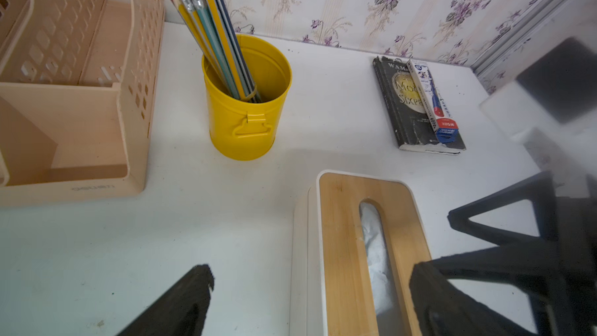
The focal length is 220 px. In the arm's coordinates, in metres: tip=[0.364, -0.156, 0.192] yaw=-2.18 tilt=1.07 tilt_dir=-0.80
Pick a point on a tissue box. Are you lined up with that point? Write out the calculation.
Tissue box: pixel (338, 226)
Where the gripper would land, going straight down: (260, 289)
Offset right in the picture ≈ 0.056 m
Offset up in the picture ≈ 0.045 m
Picture right, in the arm's axes = (cos(yaw), sin(yaw)) = (cos(-2.18), sin(-2.18)) = (-0.572, -0.820)
Picture up, in the arm's axes = (-sin(yaw), cos(yaw)) = (0.820, -0.572)
Move = offset right × picture right + offset up × picture up = 0.056 × (-0.572, -0.820) + 0.045 × (0.820, -0.572) = (0.005, -0.072) m
Goal = tip + move = (0.364, -0.156) + (0.005, -0.072) = (0.369, -0.228) m
Distance to move = √(0.005² + (-0.072)²) = 0.072 m
Lined up (within 0.02 m)? 0.072 ≥ 0.02, so no
